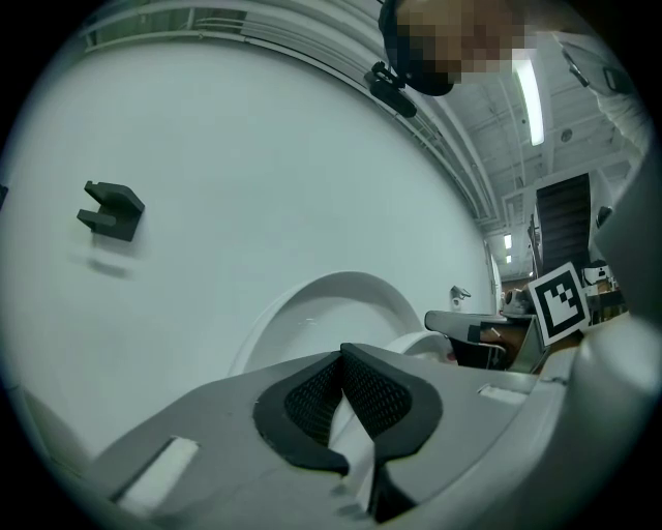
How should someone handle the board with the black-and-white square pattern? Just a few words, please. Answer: By its edges, keeping the pattern clean.
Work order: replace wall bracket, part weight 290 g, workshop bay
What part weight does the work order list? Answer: The work order lists a part weight of 290 g.
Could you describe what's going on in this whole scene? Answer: A gripper with dark, textured fingers points toward a pale, rounded object in front of a plain white wall. A dark bracket-like piece is on the wall to the left, and a person wearing dark headgear is at the top. On the right, the room opens up to a lit ceiling, a board with a black-and-white square pattern and some clutter.
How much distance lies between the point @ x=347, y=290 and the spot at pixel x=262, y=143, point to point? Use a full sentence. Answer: The spot at pixel x=262, y=143 lies at a distance from the point @ x=347, y=290 of about 51.3 cm.
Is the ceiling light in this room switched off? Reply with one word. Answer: No
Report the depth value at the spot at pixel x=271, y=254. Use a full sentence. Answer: The depth of the spot at pixel x=271, y=254 is 36.2 cm.
